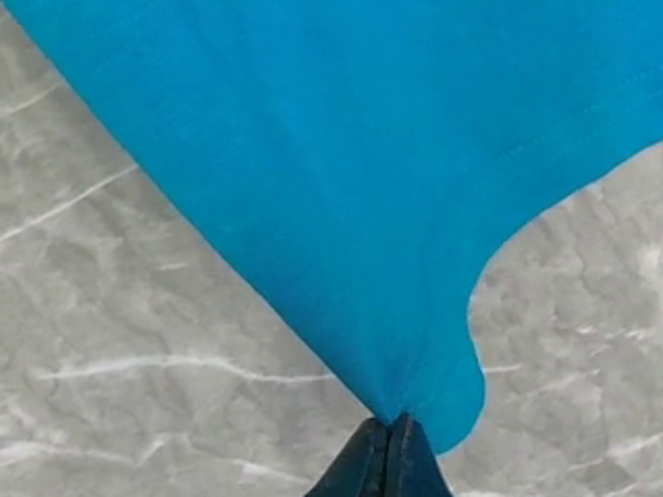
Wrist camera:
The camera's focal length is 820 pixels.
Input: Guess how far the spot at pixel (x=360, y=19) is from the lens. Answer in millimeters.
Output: 188 millimeters
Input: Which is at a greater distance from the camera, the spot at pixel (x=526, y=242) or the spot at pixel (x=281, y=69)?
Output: the spot at pixel (x=526, y=242)
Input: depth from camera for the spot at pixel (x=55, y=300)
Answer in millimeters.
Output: 201 millimeters
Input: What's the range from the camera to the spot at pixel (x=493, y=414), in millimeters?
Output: 246 millimeters
